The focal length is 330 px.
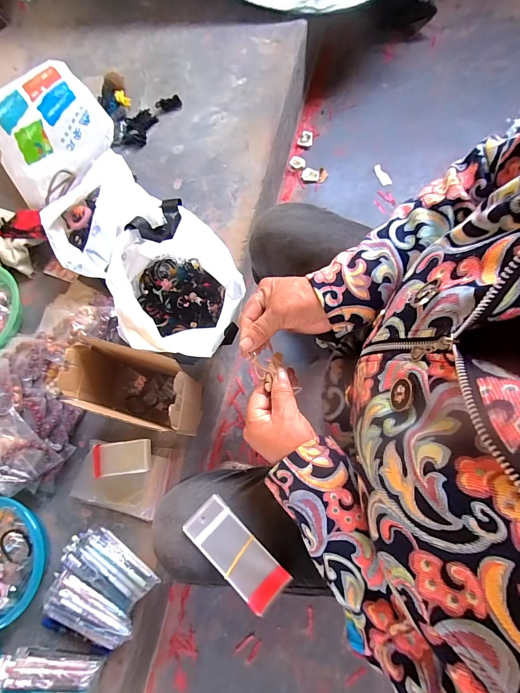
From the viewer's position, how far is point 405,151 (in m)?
1.090

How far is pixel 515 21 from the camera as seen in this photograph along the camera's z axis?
1185 millimetres

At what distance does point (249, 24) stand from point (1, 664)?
1564 mm

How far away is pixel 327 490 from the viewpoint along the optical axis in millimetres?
287

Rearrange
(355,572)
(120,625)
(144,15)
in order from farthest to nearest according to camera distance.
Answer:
(144,15) > (120,625) > (355,572)

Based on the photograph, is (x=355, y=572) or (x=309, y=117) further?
(x=309, y=117)

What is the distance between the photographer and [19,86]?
82.9cm

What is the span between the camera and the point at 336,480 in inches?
11.50

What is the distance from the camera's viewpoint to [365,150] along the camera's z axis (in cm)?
108.7

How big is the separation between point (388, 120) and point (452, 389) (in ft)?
3.994

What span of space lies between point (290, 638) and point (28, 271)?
1059 millimetres

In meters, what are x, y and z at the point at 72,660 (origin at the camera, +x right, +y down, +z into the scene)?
(-0.327, 0.550, 0.526)

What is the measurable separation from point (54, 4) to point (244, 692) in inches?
79.84

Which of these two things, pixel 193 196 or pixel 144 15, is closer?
pixel 193 196

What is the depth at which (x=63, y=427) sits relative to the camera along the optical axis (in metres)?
0.654

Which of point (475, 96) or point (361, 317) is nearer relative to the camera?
point (361, 317)

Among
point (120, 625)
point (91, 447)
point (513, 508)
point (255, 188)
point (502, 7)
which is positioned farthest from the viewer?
point (502, 7)

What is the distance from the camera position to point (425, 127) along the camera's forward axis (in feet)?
3.638

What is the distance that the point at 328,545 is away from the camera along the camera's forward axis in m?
0.280

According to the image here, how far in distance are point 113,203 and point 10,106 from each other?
1.280ft

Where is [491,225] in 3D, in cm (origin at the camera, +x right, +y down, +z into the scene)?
(15.1, -7.8, 23.1)

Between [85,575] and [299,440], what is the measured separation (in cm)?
54.4

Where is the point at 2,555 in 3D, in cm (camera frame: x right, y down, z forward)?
(-47.1, 38.3, 55.8)
